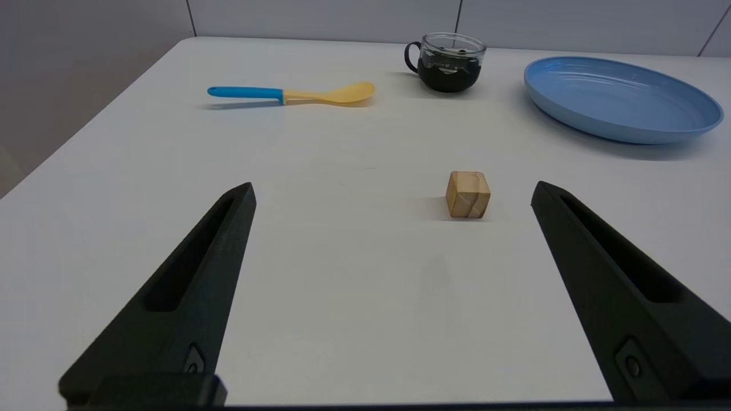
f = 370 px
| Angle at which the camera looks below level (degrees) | 41 deg |
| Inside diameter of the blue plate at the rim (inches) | 7.7 inches |
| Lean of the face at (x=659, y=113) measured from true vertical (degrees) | 87 deg |
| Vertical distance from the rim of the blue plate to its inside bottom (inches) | 0.9 inches |
